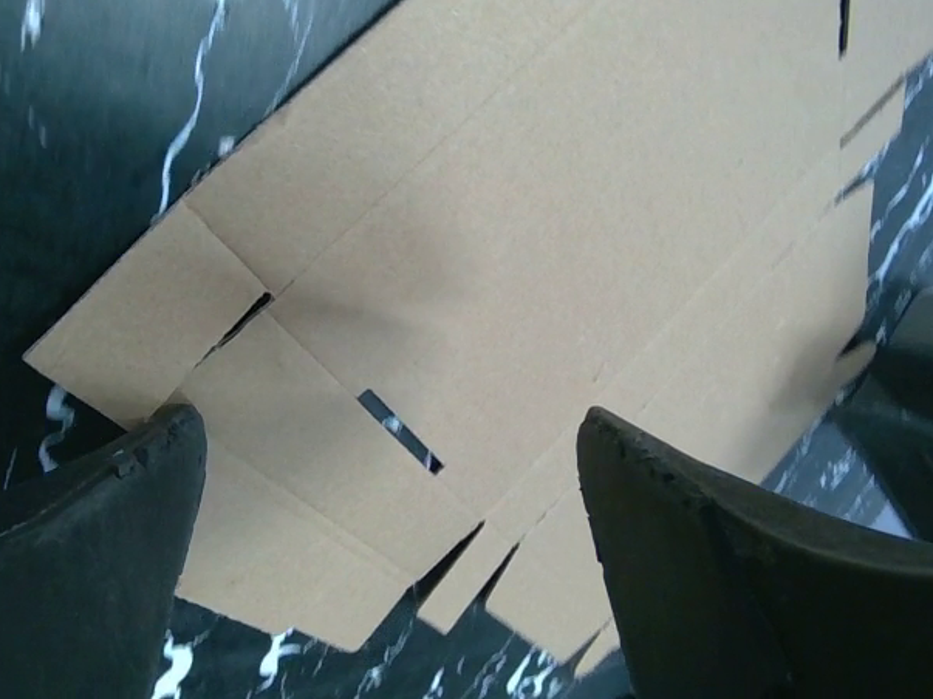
How much approach distance remains between the fingertips and the cardboard at <534, 220>? Use a full sentence.
Along where the gripper points, the separation between its tips and the cardboard at <534, 220> is 5.6 cm.
How far to the left or right of where the gripper is pointing is the cardboard at <534, 220>? Use a full sentence.
Compared with the fingertips, the cardboard at <534, 220> sits off to the side by 3.9 cm right.
